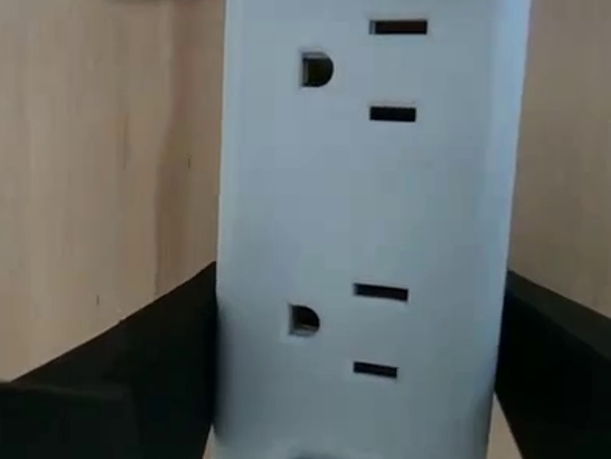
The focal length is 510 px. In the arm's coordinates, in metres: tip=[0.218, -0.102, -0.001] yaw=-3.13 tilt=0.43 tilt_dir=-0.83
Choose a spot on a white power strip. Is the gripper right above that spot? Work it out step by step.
White power strip: at (370, 154)
Where the gripper would land: (351, 294)
Gap right in the image ≈ 0.010 m
Gap up in the image ≈ 0.028 m
Image right, in the arm's axes = (cos(yaw), sin(yaw)) = (cos(-3.13), sin(-3.13)) = (-1.000, -0.012)
Image up, in the arm's axes = (-sin(yaw), cos(yaw)) = (0.012, -1.000)
Move = gap right × image right + gap up × image up = 0.010 × (-1.000, -0.012) + 0.028 × (0.012, -1.000) = (-0.010, -0.028) m
Target = tip + move = (0.218, -0.102) + (-0.010, -0.028) = (0.208, -0.130) m
Distance to move = √((-0.010)² + (-0.028)²) = 0.030 m
Lined up (within 0.02 m)? 0.030 ≥ 0.02, so no
